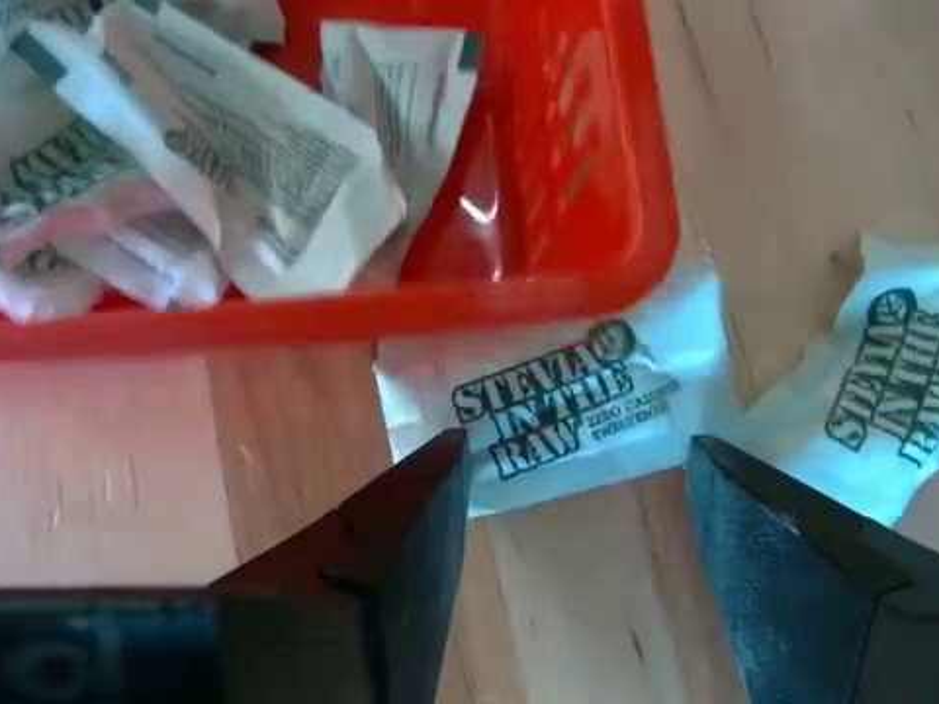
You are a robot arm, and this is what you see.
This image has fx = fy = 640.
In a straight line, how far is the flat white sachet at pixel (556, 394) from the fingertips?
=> 0.014 metres
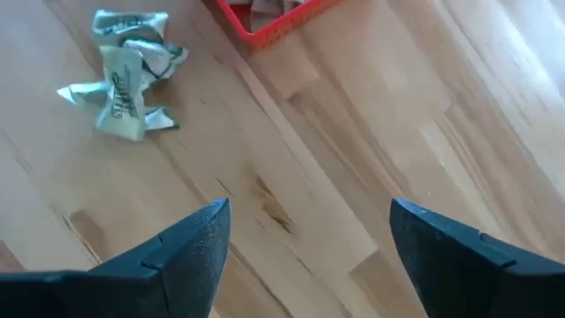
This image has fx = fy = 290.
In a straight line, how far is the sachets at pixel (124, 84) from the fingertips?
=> 0.162 metres
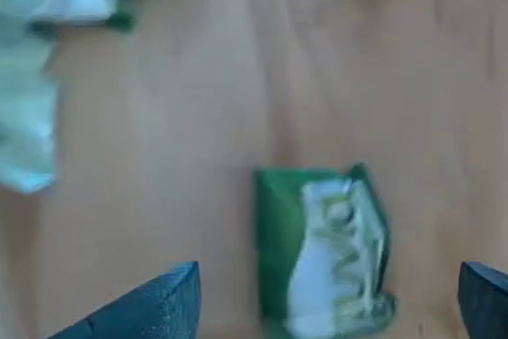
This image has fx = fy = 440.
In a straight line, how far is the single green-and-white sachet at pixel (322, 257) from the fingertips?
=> 0.008 metres
